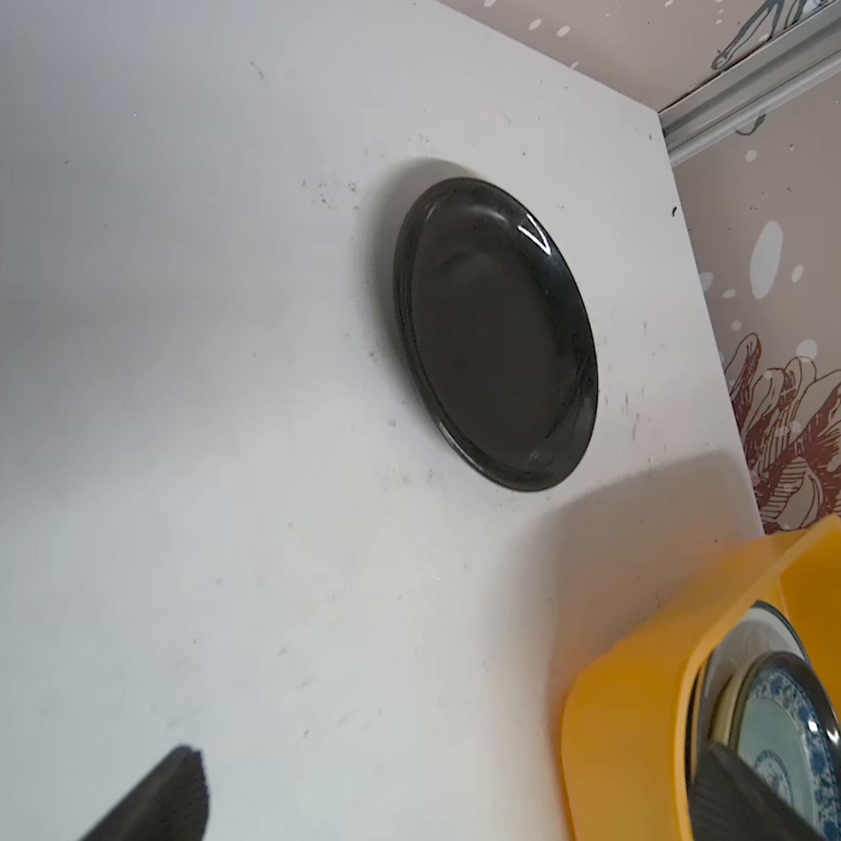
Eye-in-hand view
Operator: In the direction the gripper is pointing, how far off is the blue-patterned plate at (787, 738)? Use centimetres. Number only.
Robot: 16.7
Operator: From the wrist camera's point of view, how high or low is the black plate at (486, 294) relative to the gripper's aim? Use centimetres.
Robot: 1.7 up
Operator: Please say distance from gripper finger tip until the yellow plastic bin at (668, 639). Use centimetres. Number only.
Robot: 21.2
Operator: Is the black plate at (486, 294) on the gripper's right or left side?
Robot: right
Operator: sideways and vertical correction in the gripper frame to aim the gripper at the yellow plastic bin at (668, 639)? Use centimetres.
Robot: 10.8 right; 11.3 down
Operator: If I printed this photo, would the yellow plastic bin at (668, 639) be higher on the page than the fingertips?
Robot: yes
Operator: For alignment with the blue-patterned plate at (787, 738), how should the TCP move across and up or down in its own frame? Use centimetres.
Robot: 20.5 right; 21.1 down
